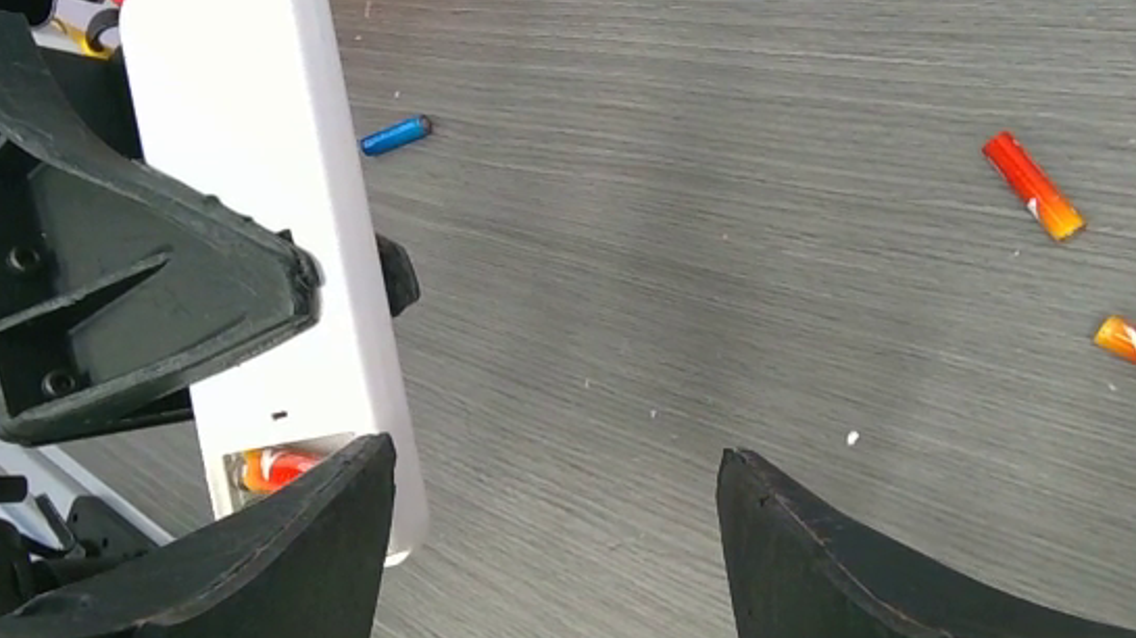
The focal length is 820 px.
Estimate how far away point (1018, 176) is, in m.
0.27
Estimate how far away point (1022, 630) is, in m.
0.07
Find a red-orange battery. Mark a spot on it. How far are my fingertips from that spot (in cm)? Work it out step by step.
Where the fingertips would meet: pixel (552, 462), depth ~ 14.9 cm
Red-orange battery: pixel (1026, 178), depth ~ 26.9 cm
Forward = object depth - fingertip depth = 26.9 - 14.9 = 12.0 cm
Right of the fingertips ~ 15.5 cm
Down from the fingertips ~ -8.0 cm
Straight-line distance = sqrt(forward**2 + right**2 + down**2) = sqrt(12.0**2 + 15.5**2 + (-8.0)**2) = 21.2 cm
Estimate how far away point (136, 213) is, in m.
0.17
